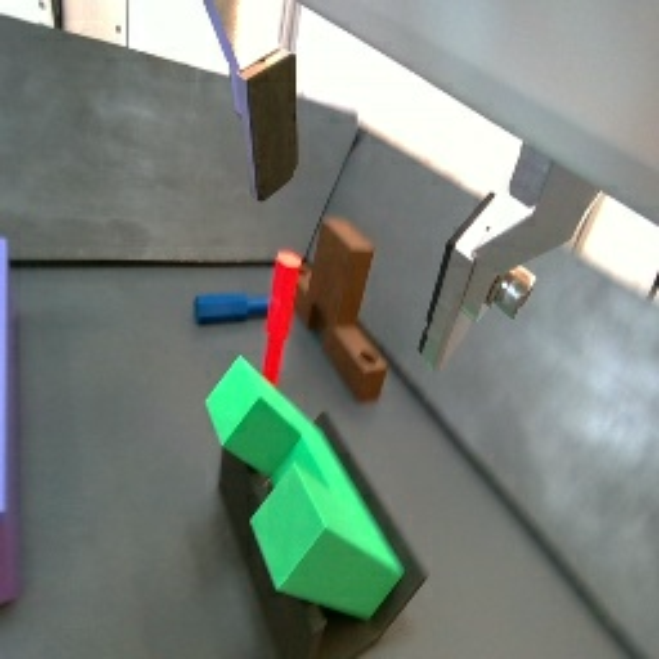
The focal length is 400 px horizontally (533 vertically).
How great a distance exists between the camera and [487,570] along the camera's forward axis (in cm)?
30.3

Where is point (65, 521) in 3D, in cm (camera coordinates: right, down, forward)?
(-15.6, 8.6, 24.3)

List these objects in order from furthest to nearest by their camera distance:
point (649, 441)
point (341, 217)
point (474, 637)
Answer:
point (341, 217)
point (649, 441)
point (474, 637)

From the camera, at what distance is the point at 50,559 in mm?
226

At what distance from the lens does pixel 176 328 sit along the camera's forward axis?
0.412 meters

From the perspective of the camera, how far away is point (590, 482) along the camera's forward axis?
333 millimetres

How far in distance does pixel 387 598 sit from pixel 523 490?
0.176 metres

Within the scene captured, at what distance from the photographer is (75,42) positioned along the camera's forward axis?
17.98 inches

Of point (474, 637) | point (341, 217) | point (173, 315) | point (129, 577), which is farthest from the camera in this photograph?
point (341, 217)

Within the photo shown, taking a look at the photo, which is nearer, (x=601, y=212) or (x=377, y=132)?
(x=601, y=212)

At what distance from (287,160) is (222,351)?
0.885 feet

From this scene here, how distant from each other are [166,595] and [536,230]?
23.6 cm

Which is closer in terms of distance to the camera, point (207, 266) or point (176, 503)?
point (176, 503)

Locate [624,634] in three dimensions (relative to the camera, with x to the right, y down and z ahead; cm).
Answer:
(21.7, 16.3, 28.8)

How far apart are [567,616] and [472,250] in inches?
11.69

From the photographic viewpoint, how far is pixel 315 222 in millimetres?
621

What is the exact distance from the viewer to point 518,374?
396 millimetres

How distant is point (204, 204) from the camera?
1.716ft

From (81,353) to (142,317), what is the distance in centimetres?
7.2

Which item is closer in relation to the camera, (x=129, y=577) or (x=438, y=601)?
(x=129, y=577)

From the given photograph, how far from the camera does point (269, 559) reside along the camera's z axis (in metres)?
0.179

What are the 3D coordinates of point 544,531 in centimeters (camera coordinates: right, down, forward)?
(18.6, 12.5, 33.4)

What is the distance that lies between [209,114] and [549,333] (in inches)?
18.08
